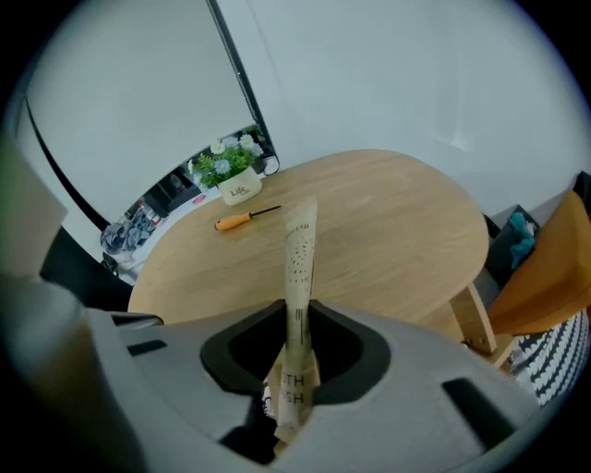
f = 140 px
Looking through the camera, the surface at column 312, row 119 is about 46 cm away.
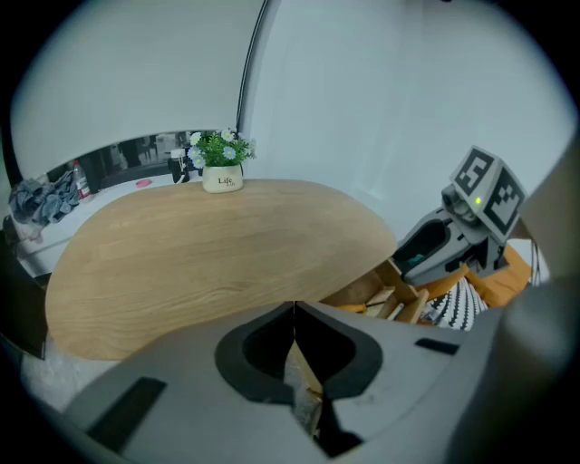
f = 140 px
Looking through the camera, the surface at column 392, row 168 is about 90 cm away.
